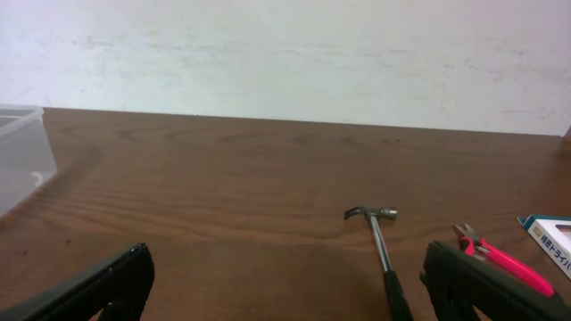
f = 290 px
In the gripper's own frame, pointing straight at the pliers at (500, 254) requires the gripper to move down.
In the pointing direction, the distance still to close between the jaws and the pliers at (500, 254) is 16.6 centimetres.
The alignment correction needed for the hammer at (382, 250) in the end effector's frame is 10.5 centimetres to the right and 14.5 centimetres down.
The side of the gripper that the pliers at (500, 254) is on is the right.
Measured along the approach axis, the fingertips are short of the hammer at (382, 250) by 16.9 centimetres.
